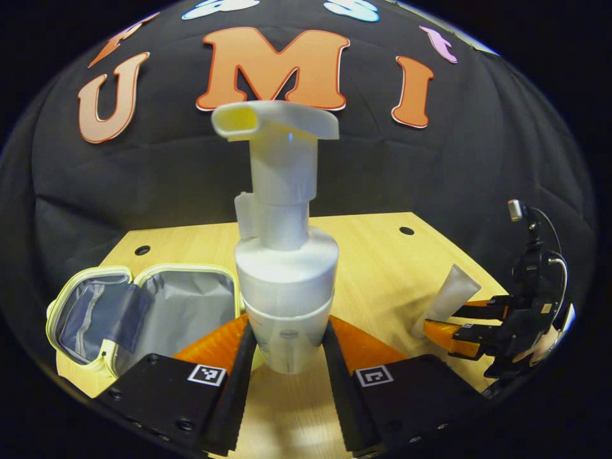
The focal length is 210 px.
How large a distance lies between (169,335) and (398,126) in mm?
840

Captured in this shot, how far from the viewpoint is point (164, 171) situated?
46.1 cm

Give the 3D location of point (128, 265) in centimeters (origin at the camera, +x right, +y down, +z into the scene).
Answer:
(-52.3, 11.9, 42.6)

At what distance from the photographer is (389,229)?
0.661 m

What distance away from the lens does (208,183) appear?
50.6 cm

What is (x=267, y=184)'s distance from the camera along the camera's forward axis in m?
0.075

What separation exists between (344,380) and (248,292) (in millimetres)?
67

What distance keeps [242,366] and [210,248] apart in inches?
20.14

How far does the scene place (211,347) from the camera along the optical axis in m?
0.089

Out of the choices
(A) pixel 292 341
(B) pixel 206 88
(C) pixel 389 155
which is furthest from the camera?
(C) pixel 389 155

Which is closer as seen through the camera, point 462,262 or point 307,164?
point 307,164

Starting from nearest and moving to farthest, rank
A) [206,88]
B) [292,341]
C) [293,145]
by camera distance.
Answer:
1. [293,145]
2. [292,341]
3. [206,88]

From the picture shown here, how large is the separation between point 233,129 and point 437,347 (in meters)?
0.447

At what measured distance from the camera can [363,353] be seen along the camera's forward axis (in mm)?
90

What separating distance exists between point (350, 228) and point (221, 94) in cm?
57.0

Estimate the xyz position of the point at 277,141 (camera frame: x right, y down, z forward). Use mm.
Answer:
(-9, -36, 66)

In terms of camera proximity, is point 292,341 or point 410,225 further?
point 410,225

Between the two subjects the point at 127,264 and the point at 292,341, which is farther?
the point at 127,264

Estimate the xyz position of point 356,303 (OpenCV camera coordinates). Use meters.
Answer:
(0.105, 0.168, 0.381)

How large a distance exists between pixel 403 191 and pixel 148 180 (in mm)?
865

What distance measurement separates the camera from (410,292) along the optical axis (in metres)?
0.409

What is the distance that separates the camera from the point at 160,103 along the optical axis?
0.322m

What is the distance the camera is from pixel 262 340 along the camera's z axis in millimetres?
111
